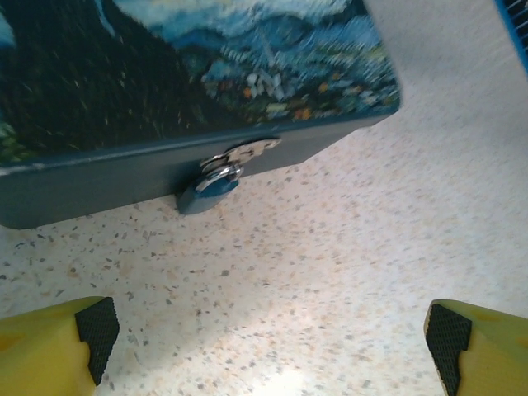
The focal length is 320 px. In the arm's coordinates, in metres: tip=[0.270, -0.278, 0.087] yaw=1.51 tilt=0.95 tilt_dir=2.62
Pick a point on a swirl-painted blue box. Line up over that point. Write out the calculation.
Swirl-painted blue box: at (124, 92)
Where the gripper would land: (190, 313)
Offset right in the picture ≈ -0.049 m
Offset up in the picture ≈ 0.056 m
Picture right, in the arm's axes = (cos(yaw), sin(yaw)) = (cos(1.51), sin(1.51)) = (0.061, 0.998)
Picture up, in the arm's axes = (-sin(yaw), cos(yaw)) = (-0.998, 0.061)
Move = offset right · picture right + offset up · picture up = -0.049 · (0.061, 0.998) + 0.056 · (-0.998, 0.061) = (-0.059, -0.045) m
Target = tip + move = (0.270, -0.278) + (-0.059, -0.045) = (0.211, -0.323) m
Distance to move = √((-0.059)² + (-0.045)²) = 0.074 m
Lined up already (within 0.02 m)? 0.074 ≥ 0.02, so no
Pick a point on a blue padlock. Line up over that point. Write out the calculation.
Blue padlock: at (204, 194)
Where the gripper would land: (190, 313)
Offset right in the picture ≈ -0.007 m, after correcting for the viewing angle (in raw pixels, the point is right of the landing spot)
Offset up in the picture ≈ 0.050 m
Picture right, in the arm's axes = (cos(yaw), sin(yaw)) = (cos(1.51), sin(1.51)) = (0.061, 0.998)
Picture up, in the arm's axes = (-sin(yaw), cos(yaw)) = (-0.998, 0.061)
Move = offset right · picture right + offset up · picture up = -0.007 · (0.061, 0.998) + 0.050 · (-0.998, 0.061) = (-0.050, -0.004) m
Target = tip + move = (0.270, -0.278) + (-0.050, -0.004) = (0.220, -0.282) m
Distance to move = √((-0.050)² + (-0.004)²) = 0.050 m
Lined up already (within 0.02 m)? 0.050 ≥ 0.02, so no
